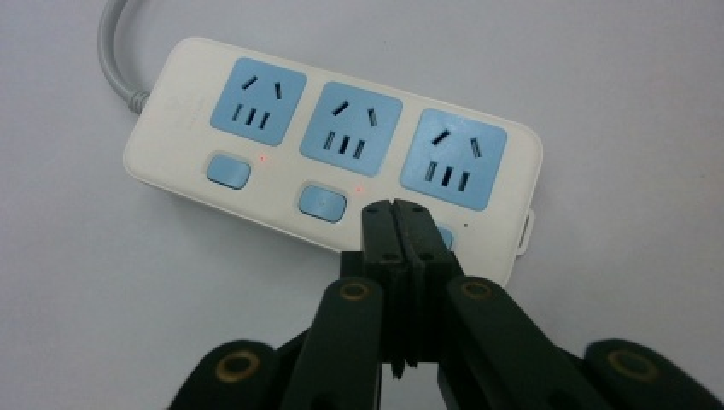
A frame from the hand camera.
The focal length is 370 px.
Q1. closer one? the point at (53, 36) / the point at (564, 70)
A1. the point at (564, 70)

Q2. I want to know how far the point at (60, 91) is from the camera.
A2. about 0.206 meters

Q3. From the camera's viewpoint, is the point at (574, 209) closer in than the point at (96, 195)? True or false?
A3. true

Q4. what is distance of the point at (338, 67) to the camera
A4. about 0.191 meters

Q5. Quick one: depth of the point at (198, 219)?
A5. about 0.182 meters

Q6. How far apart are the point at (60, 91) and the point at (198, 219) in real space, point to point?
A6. about 0.116 meters

